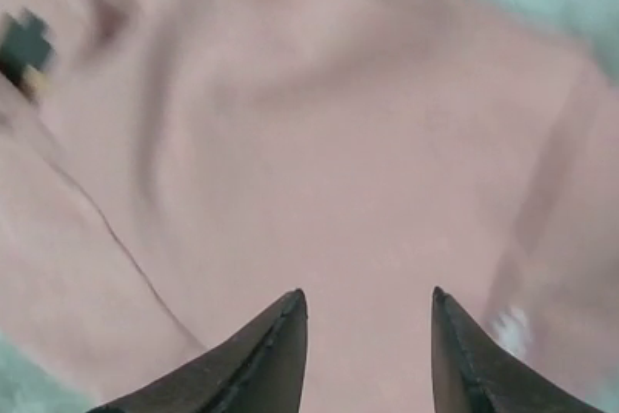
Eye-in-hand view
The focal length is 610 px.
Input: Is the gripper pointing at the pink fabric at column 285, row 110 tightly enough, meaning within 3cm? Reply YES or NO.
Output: NO
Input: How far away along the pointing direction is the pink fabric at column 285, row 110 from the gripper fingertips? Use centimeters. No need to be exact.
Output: Estimated 11cm.
